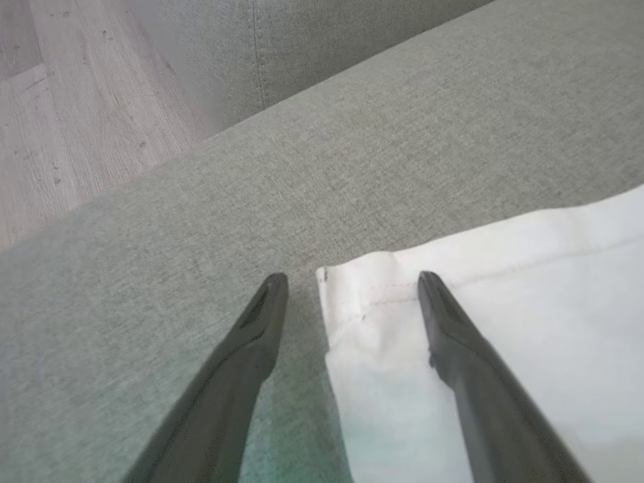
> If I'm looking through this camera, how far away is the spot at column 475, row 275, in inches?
The depth is 4.0 inches.
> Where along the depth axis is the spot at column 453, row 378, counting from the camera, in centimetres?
About 7.3 centimetres from the camera.
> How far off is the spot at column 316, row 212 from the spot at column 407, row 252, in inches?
That's roughly 1.5 inches.
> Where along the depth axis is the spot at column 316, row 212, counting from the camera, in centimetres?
12.4 centimetres from the camera.
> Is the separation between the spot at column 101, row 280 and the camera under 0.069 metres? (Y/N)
N
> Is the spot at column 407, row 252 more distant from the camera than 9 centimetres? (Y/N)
Y
